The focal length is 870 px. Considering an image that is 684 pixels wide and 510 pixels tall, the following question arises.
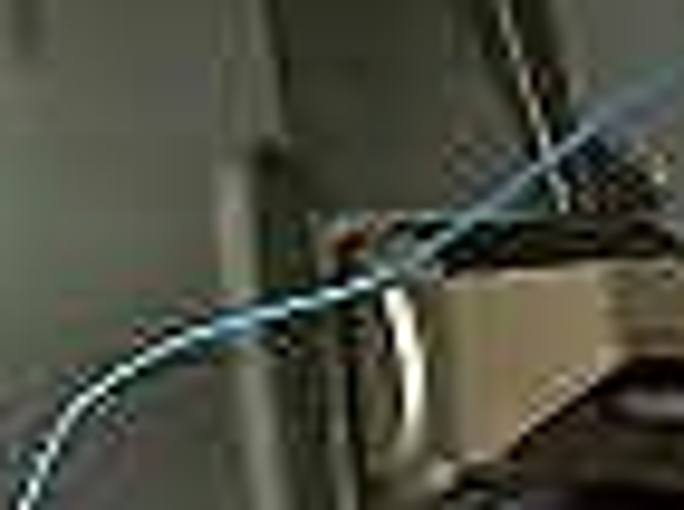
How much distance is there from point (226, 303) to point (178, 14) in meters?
0.155

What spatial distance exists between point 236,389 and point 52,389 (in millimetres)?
83

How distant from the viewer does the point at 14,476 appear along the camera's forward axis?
37.2 cm

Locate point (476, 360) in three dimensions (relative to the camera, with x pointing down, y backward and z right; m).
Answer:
(0.040, -0.347, 0.051)

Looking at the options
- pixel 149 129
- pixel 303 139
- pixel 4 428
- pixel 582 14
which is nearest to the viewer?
pixel 4 428

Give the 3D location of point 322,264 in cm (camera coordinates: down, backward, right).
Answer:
(0.4, -41.1, -1.0)

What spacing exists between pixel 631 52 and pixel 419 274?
0.284m

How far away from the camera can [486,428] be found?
0.344 m

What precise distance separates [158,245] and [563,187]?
0.859 feet

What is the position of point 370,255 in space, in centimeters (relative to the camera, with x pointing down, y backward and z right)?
(0.0, -39.8, 1.2)

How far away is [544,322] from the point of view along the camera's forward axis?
32.4cm

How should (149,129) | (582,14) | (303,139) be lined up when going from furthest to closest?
(582,14) → (303,139) → (149,129)

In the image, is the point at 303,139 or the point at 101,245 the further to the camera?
the point at 303,139

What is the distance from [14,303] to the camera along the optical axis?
386mm

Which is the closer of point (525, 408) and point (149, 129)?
point (525, 408)

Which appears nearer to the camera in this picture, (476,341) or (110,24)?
(476,341)

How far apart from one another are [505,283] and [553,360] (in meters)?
0.033

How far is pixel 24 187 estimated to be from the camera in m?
0.398

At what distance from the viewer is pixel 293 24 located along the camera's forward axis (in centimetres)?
51.1

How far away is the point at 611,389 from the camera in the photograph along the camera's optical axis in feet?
1.034

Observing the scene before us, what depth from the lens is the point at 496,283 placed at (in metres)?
0.339

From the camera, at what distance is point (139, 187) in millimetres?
417

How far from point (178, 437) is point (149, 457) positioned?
0.015 metres
